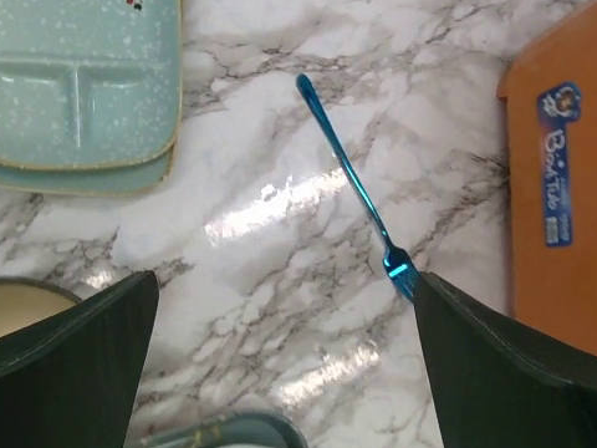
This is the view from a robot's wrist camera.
> Ignoring left-right and up-down, how far ahead of the fingers along the tool axis is the mint rectangular dish at column 62, row 5? (in metres)
It's 0.23 meters.
> Tell me whether the mint rectangular dish at column 62, row 5 sits left of the fingers. (yes/no)
Yes.
